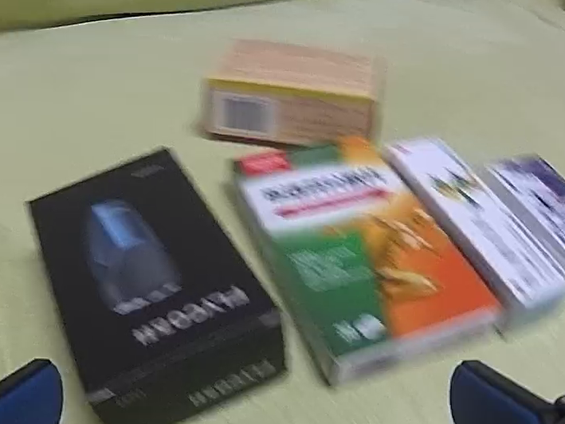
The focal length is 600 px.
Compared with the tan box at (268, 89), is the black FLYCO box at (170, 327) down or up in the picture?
Down
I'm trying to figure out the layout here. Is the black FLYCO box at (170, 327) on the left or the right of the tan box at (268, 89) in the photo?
Left
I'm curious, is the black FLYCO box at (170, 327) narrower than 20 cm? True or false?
True
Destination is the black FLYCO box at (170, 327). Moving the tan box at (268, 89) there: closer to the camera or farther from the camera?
Closer
